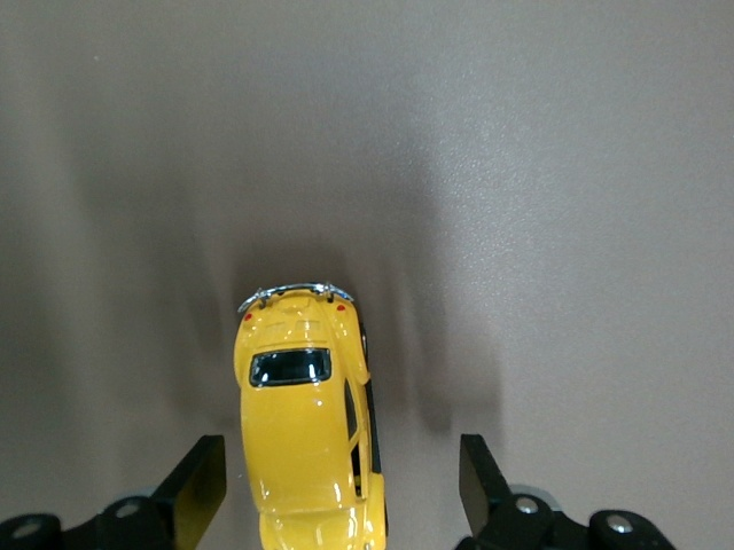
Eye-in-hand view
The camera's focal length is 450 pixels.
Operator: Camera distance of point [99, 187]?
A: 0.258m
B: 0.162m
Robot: B: 0.162m
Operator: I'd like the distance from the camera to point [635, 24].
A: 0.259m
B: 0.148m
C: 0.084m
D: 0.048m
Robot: B: 0.148m
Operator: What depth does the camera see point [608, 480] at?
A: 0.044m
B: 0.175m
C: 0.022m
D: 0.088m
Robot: B: 0.175m
